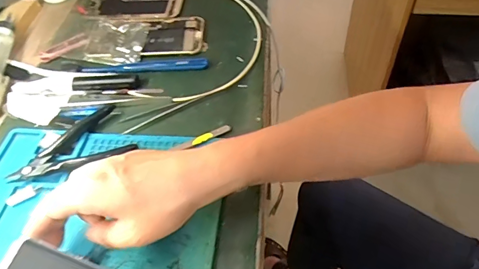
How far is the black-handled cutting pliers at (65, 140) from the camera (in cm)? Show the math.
Edge pixels: (13, 181), (130, 144)
Actual size across the view ≈ 13.2 cm
Size in the image = sqrt((130 - 13)^2 + (181 - 144)^2) = 123 px
Focal length ≈ 370 px
Distance from the camera = focal length * actual size / size in the image = 370 * 13.2 / 123 = 39.7 cm
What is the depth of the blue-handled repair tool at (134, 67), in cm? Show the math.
Edge pixels: (76, 70), (209, 63)
Actual size across the view ≈ 17.2 cm
Size in the image = sqrt((209 - 76)^2 + (70 - 63)^2) = 133 px
Distance from the camera = focal length * actual size / size in the image = 370 * 17.2 / 133 = 47.8 cm
